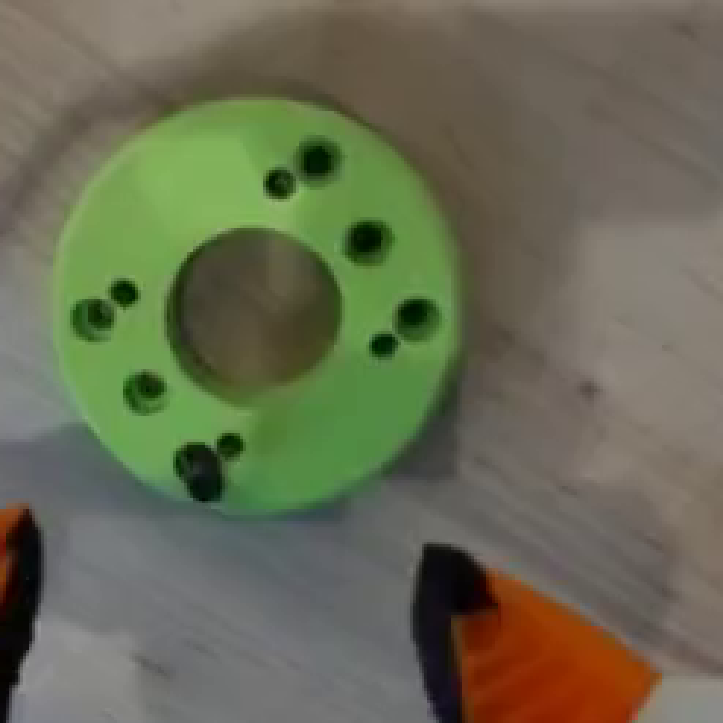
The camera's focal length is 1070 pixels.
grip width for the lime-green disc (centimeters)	9
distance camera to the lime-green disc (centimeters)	22
